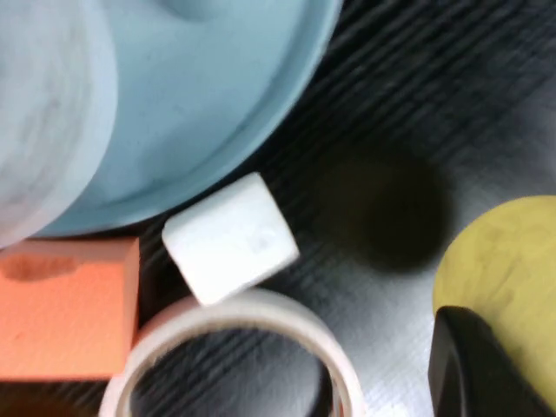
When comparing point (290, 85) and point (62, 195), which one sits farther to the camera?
point (290, 85)

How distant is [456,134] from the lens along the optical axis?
19.8 centimetres

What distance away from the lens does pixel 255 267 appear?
0.163m

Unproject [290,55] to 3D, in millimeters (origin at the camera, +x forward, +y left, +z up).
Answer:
(184, -4, 55)

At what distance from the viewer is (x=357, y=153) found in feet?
0.632

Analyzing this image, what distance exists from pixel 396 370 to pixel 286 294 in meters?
0.054

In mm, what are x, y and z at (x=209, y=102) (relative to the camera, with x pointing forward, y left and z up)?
(182, 24, 38)

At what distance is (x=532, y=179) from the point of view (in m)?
0.203

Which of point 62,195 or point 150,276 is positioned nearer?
point 62,195

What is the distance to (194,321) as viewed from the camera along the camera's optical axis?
177 mm

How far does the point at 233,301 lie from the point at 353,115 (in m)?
0.078

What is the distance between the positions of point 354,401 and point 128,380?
0.078 meters

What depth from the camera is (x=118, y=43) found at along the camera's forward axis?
17.3 centimetres

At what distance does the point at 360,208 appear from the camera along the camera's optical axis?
19.6 centimetres

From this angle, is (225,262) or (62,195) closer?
(62,195)

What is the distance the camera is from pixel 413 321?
0.667 ft

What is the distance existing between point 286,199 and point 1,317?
9.7 centimetres

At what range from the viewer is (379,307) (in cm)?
20.1

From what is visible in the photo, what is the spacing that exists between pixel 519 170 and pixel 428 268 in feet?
0.166

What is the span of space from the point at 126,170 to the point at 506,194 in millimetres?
139

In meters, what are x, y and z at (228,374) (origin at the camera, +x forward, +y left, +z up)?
(0.084, 0.008, -0.026)
